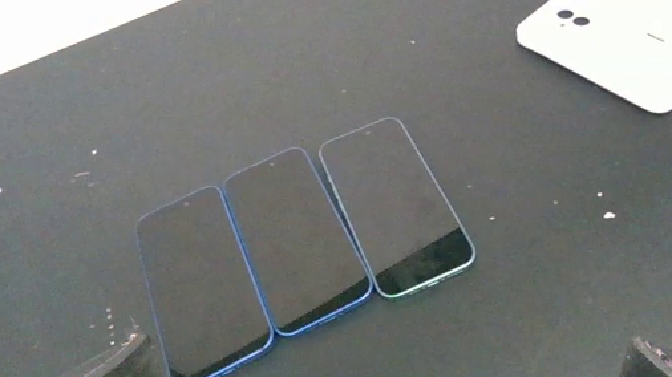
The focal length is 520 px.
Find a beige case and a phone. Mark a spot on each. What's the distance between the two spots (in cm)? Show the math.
Beige case: pixel (652, 73), depth ≈ 42.5 cm
Phone: pixel (209, 312), depth ≈ 35.3 cm
Offset in the image plane ≈ 38.3 cm
Depth offset = 42.5 − 35.3 = 7.2 cm
Total distance = √(offset in the image plane² + depth offset²) = √(38.3² + 7.2²) = 39.0 cm
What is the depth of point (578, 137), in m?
0.401
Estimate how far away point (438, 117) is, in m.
0.433
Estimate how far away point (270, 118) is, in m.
0.460
